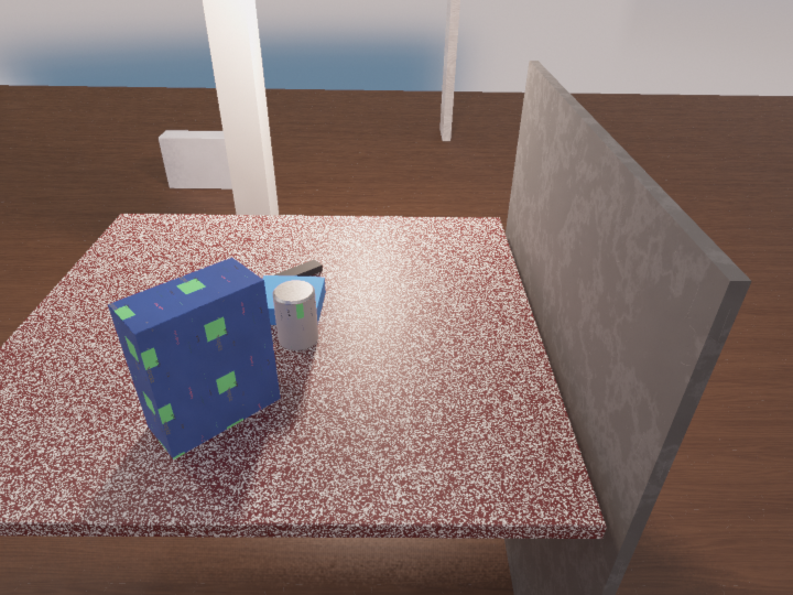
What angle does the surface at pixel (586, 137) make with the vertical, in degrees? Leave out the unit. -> 0
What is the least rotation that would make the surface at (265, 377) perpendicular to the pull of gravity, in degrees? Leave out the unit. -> 90
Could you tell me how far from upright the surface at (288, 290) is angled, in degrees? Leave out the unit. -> 90
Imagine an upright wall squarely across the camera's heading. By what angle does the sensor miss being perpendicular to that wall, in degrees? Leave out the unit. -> 56
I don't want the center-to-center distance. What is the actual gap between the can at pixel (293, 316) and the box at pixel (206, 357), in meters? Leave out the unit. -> 0.08
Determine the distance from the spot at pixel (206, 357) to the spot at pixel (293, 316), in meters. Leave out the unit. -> 0.22
